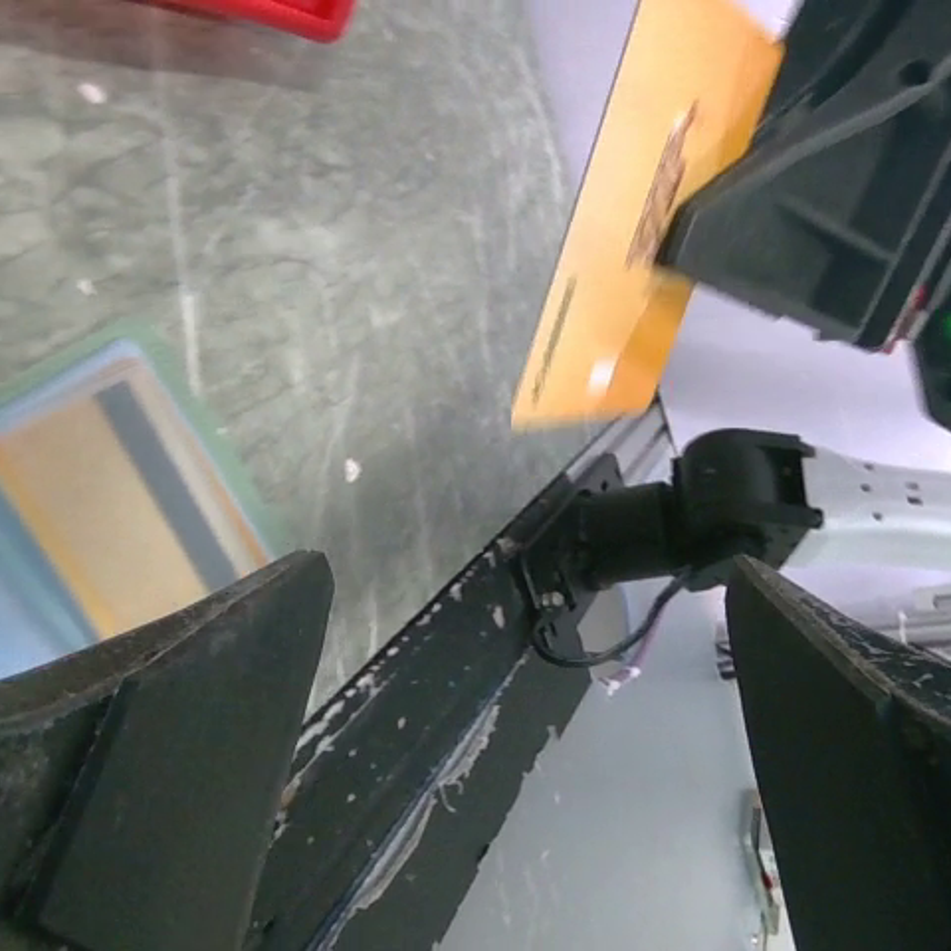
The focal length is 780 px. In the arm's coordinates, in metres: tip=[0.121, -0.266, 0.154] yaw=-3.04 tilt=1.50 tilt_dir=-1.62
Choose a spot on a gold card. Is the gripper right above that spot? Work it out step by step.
Gold card: at (702, 60)
Going straight down, the gripper lands at: (64, 668)
Error right in the image ≈ -0.038 m, after correcting for the viewing angle (in raw pixels, the point is right of the landing spot)
Error up in the image ≈ 0.082 m
Image right, in the arm's axes = (cos(yaw), sin(yaw)) = (cos(-3.04), sin(-3.04)) = (-0.995, -0.101)
Image up, in the arm's axes = (-sin(yaw), cos(yaw)) = (0.101, -0.995)
Move = error right · image right + error up · image up = -0.038 · (-0.995, -0.101) + 0.082 · (0.101, -0.995) = (0.046, -0.078) m
New position = tip + move = (0.121, -0.266) + (0.046, -0.078) = (0.167, -0.344) m
Distance to move = √(0.046² + (-0.078)²) = 0.091 m
Lined up (within 0.02 m)? 0.091 ≥ 0.02, so no
